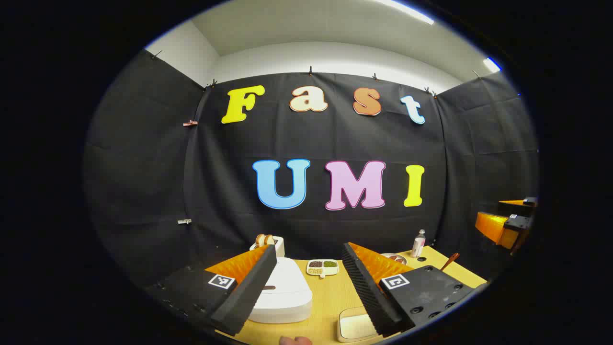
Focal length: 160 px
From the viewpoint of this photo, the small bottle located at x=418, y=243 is 0.58 m away.
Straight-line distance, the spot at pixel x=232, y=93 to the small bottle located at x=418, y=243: 1.58 m.
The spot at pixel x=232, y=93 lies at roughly 0.85 m from the camera.
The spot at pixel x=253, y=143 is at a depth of 0.84 m.
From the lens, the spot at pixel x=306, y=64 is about 0.88 m away.
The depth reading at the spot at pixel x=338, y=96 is 0.84 m.
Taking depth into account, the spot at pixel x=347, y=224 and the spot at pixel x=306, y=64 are 1.30 m apart.
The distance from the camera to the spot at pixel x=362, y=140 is 0.81 m.
